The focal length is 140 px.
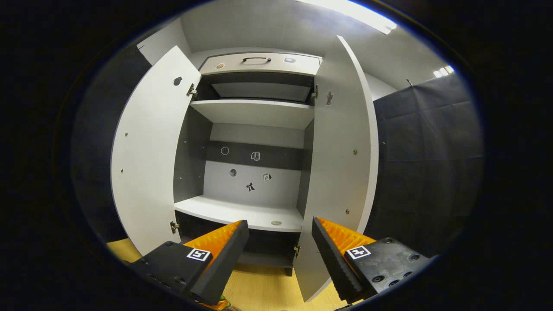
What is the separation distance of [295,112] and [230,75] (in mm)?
325

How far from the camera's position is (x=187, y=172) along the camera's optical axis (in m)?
0.49

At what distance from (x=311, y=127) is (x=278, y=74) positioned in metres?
0.28

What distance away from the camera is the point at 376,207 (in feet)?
2.67

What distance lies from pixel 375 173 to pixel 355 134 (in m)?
0.07

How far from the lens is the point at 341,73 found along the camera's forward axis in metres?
0.21

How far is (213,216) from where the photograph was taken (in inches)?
16.05

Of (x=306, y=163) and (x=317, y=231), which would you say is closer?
(x=317, y=231)

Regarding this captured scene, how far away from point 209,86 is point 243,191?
2.019ft

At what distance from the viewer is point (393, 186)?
71.9 centimetres

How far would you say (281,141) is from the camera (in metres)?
0.68

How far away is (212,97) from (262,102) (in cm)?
34.2

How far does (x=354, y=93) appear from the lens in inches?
6.81

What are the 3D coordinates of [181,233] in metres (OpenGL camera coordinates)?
(-0.411, -0.360, -0.401)

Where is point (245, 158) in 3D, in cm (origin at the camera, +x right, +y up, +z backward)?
(-15.8, 0.0, -66.9)

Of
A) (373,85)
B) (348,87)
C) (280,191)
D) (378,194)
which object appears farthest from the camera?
(373,85)

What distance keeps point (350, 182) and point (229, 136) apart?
2.065 feet

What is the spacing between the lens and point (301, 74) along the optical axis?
1.418ft

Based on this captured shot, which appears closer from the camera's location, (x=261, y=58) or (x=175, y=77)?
(x=175, y=77)

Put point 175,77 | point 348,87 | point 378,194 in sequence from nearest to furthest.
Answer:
point 348,87 < point 175,77 < point 378,194

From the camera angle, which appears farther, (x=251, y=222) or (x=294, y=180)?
(x=294, y=180)

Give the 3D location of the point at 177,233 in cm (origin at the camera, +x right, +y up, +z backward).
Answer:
(-40.1, -33.9, -36.9)

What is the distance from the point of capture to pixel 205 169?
663mm
